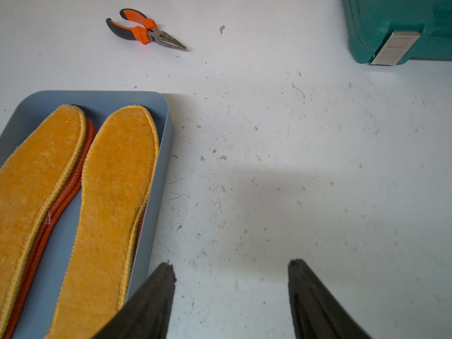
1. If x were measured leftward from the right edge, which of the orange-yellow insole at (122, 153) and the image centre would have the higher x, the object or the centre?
the object
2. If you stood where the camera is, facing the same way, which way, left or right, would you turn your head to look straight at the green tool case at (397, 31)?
right
